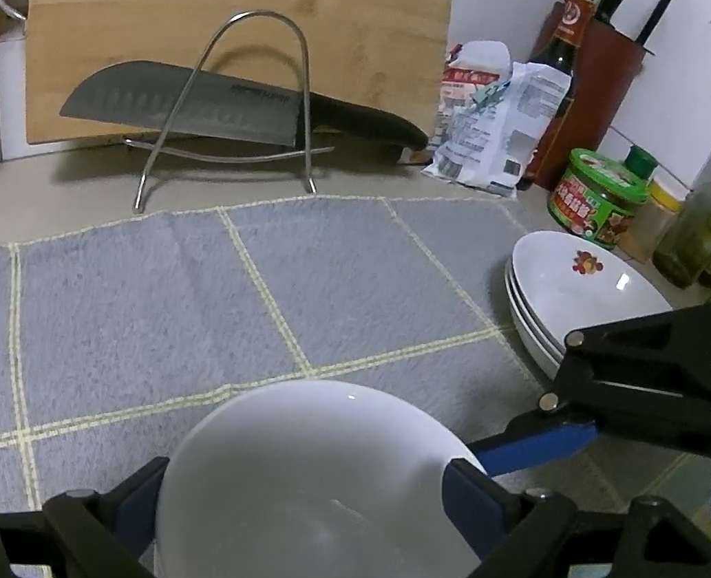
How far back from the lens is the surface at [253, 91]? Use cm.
Approximately 34.1 cm.

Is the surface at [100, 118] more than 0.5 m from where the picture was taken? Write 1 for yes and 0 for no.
0

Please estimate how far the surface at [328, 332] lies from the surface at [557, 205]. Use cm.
Approximately 36.1 cm.

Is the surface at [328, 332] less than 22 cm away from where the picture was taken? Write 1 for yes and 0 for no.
0

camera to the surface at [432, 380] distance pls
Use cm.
Approximately 29.8 cm.

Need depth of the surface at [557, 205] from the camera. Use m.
Approximately 0.539 m.

